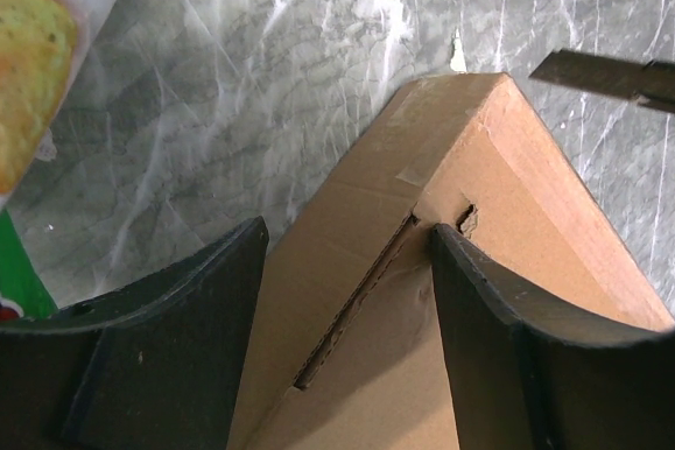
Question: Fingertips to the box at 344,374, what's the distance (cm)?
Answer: approx. 4.4 cm

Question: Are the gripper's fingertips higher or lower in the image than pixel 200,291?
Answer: higher

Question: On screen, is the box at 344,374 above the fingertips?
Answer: no

